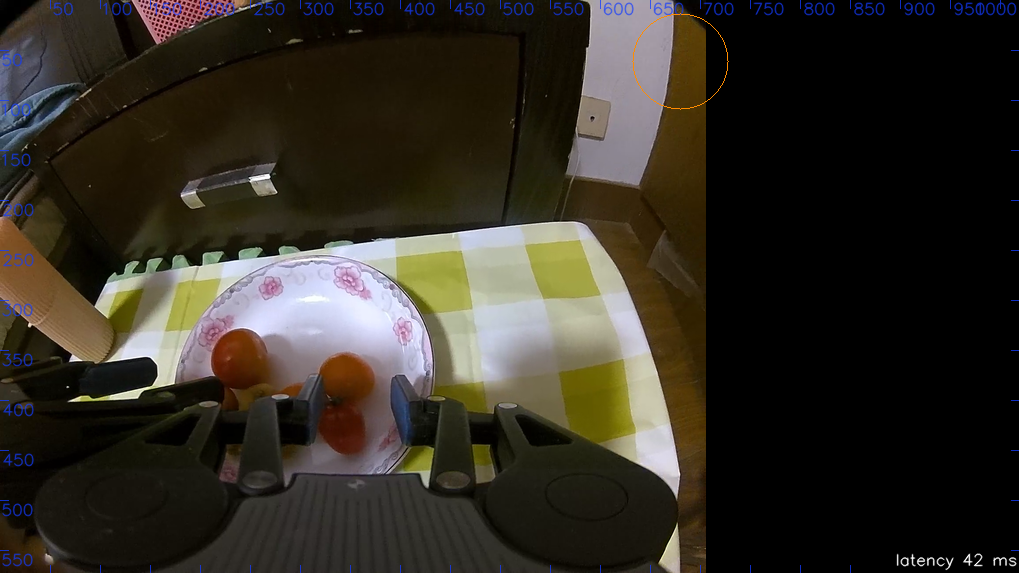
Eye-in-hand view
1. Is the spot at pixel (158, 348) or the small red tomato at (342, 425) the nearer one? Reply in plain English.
The small red tomato at (342, 425) is closer.
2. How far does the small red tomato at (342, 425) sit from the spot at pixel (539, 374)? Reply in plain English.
Around 13.6 cm, point to point.
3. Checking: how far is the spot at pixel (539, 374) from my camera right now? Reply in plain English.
Depth: 19.5 cm.
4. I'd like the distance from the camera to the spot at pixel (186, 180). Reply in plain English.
25.2 cm from the camera.
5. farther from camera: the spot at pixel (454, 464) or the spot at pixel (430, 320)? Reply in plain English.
Looks like the spot at pixel (430, 320).
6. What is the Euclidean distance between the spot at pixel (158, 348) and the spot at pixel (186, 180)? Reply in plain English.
My estimate is 15.8 cm.
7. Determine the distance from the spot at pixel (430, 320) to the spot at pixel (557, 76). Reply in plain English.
Straight line: 20.0 cm.
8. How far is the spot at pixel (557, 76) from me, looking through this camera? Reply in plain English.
Its depth is about 14.2 cm.
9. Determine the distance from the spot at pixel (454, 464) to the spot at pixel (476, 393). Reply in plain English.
Roughly 15.3 cm in a straight line.
